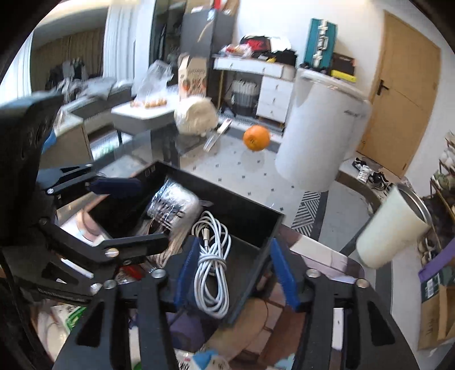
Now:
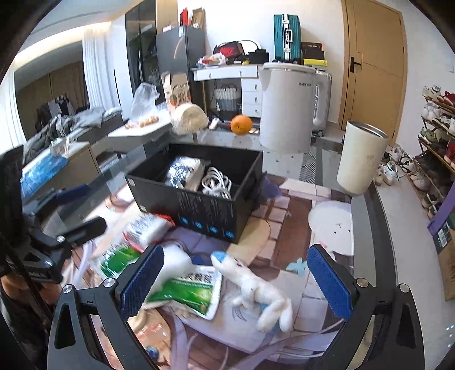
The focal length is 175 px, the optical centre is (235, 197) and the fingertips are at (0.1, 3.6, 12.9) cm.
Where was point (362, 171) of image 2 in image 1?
[388, 250]
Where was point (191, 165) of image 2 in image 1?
[182, 205]
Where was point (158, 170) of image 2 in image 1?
[135, 197]
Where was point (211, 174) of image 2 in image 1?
[206, 219]
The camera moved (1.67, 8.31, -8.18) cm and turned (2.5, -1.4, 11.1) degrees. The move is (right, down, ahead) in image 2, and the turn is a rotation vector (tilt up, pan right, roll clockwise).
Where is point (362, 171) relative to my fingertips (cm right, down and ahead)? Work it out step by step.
In image 1: (388, 250)
Lens distortion: too large to triangulate
Depth ≈ 24.0 cm
Right of the camera ≈ 21.7 cm
Down from the camera ≈ -4.4 cm
Offset = (right, down, depth) - fingertips = (21.7, -4.4, 24.0) - (0.1, 3.6, 12.9) = (21.6, -8.0, 11.1) cm
Between the fingers? no
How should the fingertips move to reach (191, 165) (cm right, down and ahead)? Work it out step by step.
In image 1: (182, 205)
Lens distortion: small
With the camera's turn undone = (182, 205) rotated by (-2.5, 1.4, -11.1) degrees = (190, 222)
Shift in y = 222 - 165 = 57 px
Pixels from centre = 222 - 197 = 25 px
Depth = (focal length * move down - pixels from centre * move ahead) / shift = (175 * 8.31 - 25 * (-8.18)) / 57 = (1454.25 - (-204.5)) / 57 = 1658.75 / 57 = 29.1 cm
Right of the camera ≈ -7.7 cm
Down from the camera ≈ -5.4 cm
Offset = (right, down, depth) - fingertips = (-7.7, -5.4, 29.1) - (0.1, 3.6, 12.9) = (-7.8, -9.0, 16.2) cm
Between the fingers? no
